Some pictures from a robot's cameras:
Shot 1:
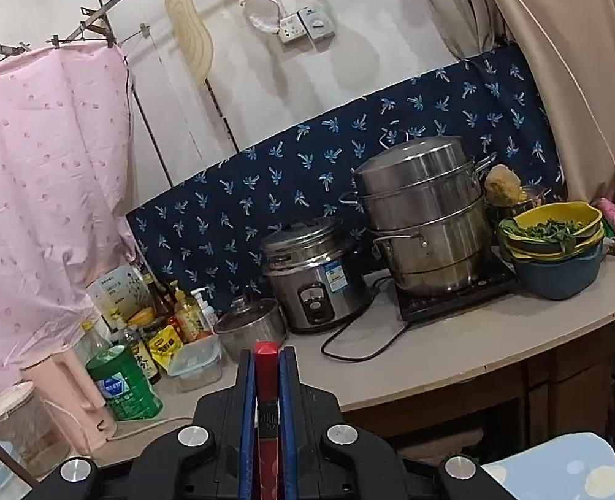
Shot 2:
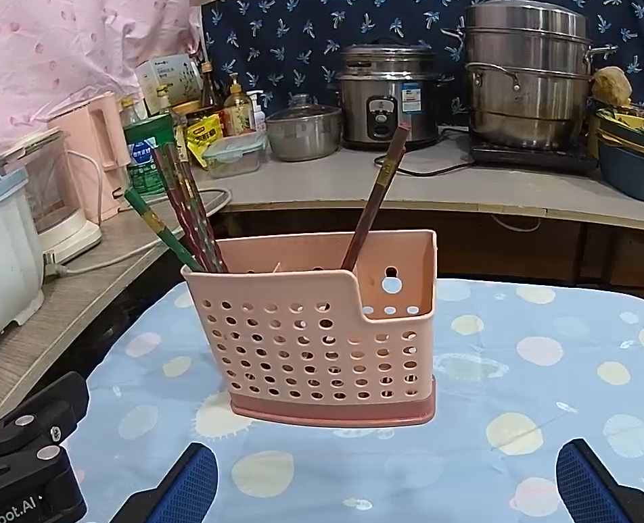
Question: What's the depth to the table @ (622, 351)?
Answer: Around 34.2 centimetres.

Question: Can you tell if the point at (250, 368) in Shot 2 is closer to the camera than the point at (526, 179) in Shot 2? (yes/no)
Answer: yes

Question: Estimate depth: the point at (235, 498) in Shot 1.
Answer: Approximately 6.5 centimetres.

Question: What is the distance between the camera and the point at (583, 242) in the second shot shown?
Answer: It's 72.4 centimetres away.

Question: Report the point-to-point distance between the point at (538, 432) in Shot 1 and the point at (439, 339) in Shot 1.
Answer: Close to 42.2 centimetres.

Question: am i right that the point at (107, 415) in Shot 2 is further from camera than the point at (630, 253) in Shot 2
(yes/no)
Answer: no

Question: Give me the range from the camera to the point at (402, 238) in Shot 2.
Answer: I'd say 31.3 centimetres.

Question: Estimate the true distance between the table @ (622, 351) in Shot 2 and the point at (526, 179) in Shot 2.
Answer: Roughly 48.0 centimetres.

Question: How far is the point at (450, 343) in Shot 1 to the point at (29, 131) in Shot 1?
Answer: 125.8 centimetres or so.

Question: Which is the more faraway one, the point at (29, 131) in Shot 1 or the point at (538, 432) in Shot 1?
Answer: It would be the point at (29, 131) in Shot 1.

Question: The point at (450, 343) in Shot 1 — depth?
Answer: I'd estimate 69.5 centimetres.

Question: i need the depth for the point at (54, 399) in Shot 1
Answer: The point at (54, 399) in Shot 1 sits about 61.3 centimetres away.

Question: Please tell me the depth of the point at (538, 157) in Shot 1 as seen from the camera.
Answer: Around 91.1 centimetres.

